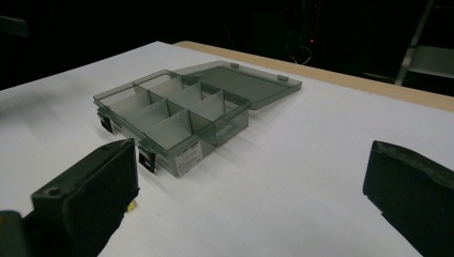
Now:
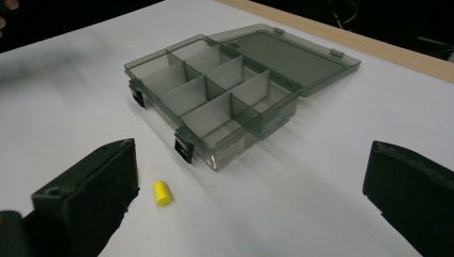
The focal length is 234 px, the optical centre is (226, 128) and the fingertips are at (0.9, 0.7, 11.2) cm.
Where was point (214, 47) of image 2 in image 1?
[176, 78]
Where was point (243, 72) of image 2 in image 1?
[202, 96]
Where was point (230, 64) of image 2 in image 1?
[190, 90]
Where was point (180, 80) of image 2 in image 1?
[145, 105]
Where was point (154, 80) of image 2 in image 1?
[121, 106]
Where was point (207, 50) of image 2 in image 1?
[169, 81]
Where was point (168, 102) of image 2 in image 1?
[133, 121]
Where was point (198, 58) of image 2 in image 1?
[161, 86]
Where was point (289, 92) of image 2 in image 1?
[238, 106]
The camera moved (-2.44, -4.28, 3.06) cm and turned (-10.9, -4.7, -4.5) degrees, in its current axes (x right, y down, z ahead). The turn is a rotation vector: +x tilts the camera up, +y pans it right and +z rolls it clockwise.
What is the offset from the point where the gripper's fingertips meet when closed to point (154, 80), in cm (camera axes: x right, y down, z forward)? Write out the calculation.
Same point in image 1: (121, 106)
Lens distortion: small
Corrected for the turn = (121, 106) rotated by (10.9, 4.7, 4.5) degrees = (143, 54)
Disparity in y = 54 − 80 = -26 px
Pixels from centre = 54 − 128 = -74 px
Depth = (focal length × move down − pixels from centre × move ahead) / disparity = (234 × (-4.28) − (-74) × 3.06) / (-26) = (-1001.52 − (-226.44)) / (-26) = -775.08 / (-26) = 29.8 cm
Right of the camera = (x − centre x) × depth / focal length = (154 − 226) × 29.8 / 234 = -9.2 cm
Down from the camera = (y − centre y) × depth / focal length = (80 − 128) × 29.8 / 234 = -6.1 cm
Offset = (right, down, depth) − fingertips = (-9.2, -6.1, 29.8) − (0.9, 0.7, 11.2) = (-10.1, -6.8, 18.6) cm
Would the fingertips close on that exact spot? no
